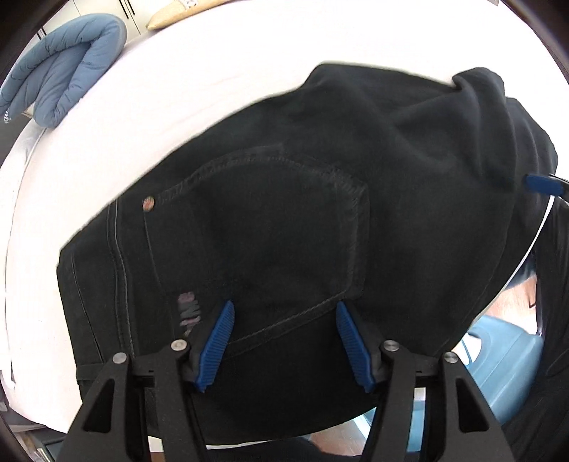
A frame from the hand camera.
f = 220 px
The extra depth of the white bed @ (199, 71) over the back pocket @ (270, 231) is 0.095 meters.
The direct distance between the spot at pixel (336, 339) and the pants @ (284, 198) works out to 0.102 meters.
The photo places the pants @ (284, 198) at a depth of 0.153 meters.
Measured from the camera, the small metal rivet @ (148, 204) is 0.174 meters away.
The distance between the lens and the spot at pixel (163, 131) is 0.208 meters.
The scene depth at the spot at pixel (279, 66) is 0.224 meters.
